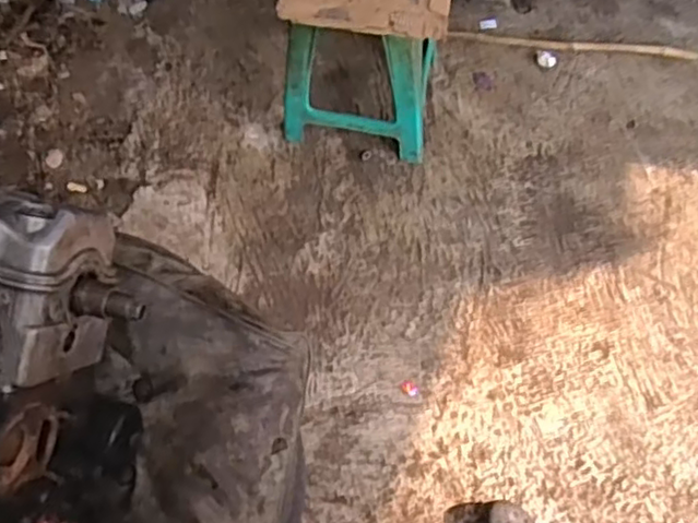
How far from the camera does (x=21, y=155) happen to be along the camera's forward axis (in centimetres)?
152.5

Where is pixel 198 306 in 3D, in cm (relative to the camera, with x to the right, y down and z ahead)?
(-18.1, 5.3, 83.7)

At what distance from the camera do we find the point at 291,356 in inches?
33.54

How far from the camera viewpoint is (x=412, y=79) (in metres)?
1.340

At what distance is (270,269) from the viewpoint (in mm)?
1479

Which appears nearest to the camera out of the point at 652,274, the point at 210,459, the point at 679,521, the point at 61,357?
the point at 61,357

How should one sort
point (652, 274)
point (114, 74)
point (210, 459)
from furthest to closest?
point (114, 74), point (652, 274), point (210, 459)

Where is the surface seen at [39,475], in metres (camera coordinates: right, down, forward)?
(-0.281, 0.194, 0.640)

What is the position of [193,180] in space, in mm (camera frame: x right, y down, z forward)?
(-347, -181, 1546)

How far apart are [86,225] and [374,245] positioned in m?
0.923

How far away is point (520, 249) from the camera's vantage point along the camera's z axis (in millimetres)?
1496

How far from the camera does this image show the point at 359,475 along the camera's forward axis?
4.312 feet

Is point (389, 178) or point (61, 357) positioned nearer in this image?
point (61, 357)

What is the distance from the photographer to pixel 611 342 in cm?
140.9

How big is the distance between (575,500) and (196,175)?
101.1cm

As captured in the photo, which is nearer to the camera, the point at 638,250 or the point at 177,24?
the point at 638,250

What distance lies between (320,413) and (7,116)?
38.10 inches

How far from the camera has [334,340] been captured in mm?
1416

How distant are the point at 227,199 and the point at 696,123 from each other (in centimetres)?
107.9

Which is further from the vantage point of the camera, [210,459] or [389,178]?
[389,178]

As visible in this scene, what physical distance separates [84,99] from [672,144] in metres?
1.348

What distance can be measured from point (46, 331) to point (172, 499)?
28.3 cm

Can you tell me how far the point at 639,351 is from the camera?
1404mm
